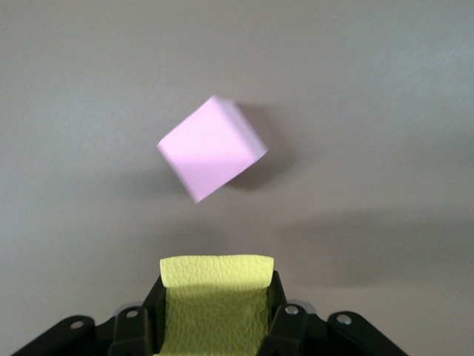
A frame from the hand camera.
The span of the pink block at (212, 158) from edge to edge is 0.060 metres.
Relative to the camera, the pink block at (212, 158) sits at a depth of 0.224 metres.
